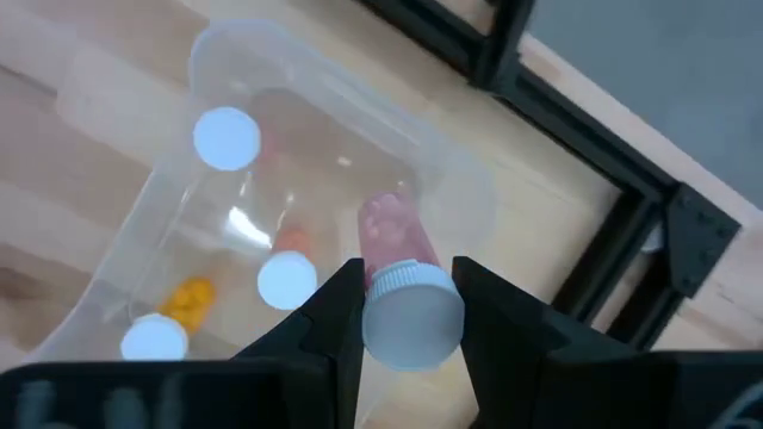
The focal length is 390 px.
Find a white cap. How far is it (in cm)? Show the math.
Location: (414, 303)
Opposite edges: (413, 260), (413, 370)
Size in the image = 370 - 260 = 110 px
Actual size ~ 2.6 cm
Depth = focal length * actual size / size in the image = 390 * 2.6 / 110 = 9.2 cm
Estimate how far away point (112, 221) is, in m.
0.22
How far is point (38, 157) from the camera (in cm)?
21.1
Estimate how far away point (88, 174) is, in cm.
21.6
